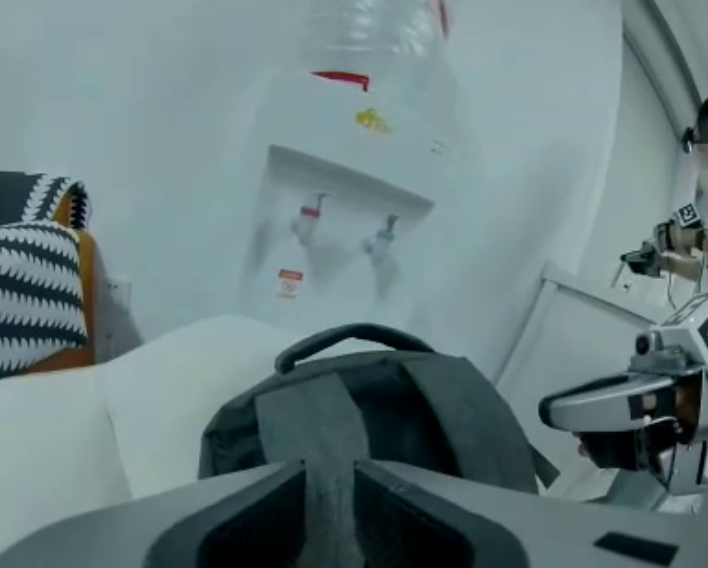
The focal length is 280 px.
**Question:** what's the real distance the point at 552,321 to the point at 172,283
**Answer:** About 49.0 inches

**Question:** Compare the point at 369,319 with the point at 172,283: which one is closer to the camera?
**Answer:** The point at 369,319

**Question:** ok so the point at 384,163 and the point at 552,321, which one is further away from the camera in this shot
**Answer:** The point at 552,321

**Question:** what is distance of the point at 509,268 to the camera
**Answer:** About 36.4 inches

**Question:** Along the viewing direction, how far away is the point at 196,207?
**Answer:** About 23.7 inches

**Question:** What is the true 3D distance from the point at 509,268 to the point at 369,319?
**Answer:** About 27.9 inches

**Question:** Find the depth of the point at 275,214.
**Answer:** About 14.3 inches

